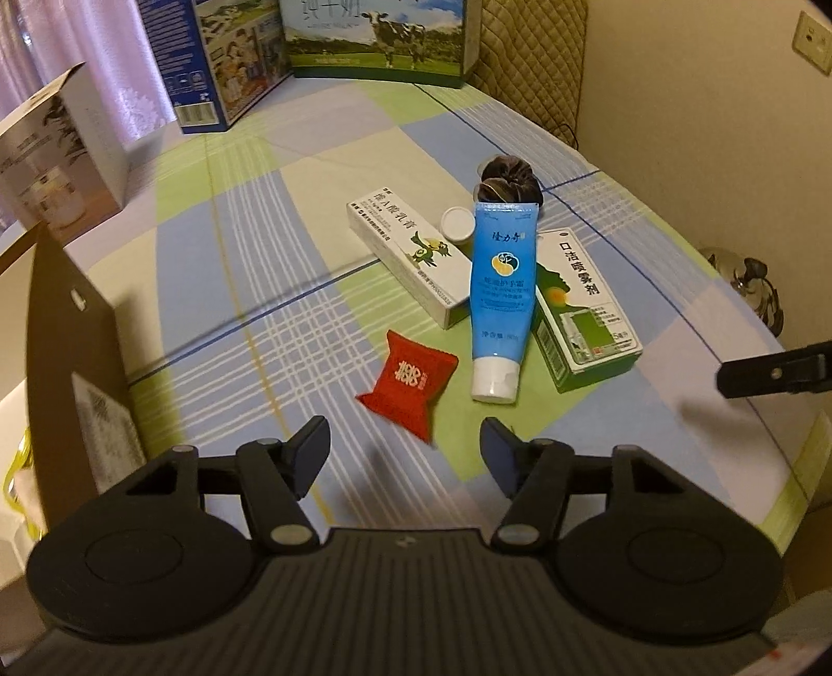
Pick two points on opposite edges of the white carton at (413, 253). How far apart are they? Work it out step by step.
Real span ≈ 4.5 cm
Edge pixels: (392, 273), (438, 231)
Span in pixels = sqrt((438 - 392)^2 + (273 - 231)^2) = 62 px
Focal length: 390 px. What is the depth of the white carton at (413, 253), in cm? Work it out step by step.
Depth = focal length * real span / span in pixels = 390 * 4.5 / 62 = 28.3 cm
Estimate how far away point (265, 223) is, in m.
0.317
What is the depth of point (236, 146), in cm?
39.3
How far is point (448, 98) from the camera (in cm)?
43.3
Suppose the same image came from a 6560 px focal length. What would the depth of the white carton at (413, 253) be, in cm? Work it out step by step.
Depth = focal length * real span / span in pixels = 6560 * 4.5 / 62 = 476.1 cm
